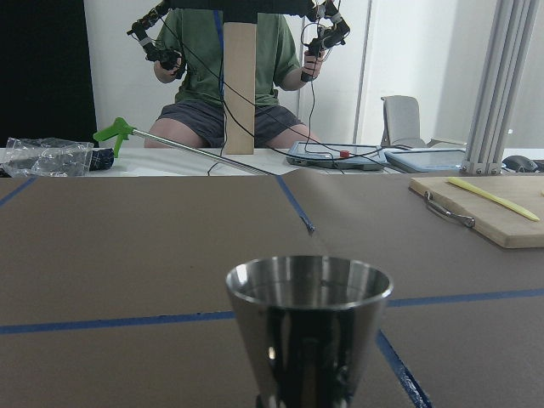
Of the two, the jigger at (308, 326) and pixel (263, 48), the farther is pixel (263, 48).
Looking at pixel (345, 192) and the person at (201, 75), the one further back is the person at (201, 75).
When pixel (228, 315) and pixel (358, 269) are compared by camera distance, the farther is pixel (228, 315).
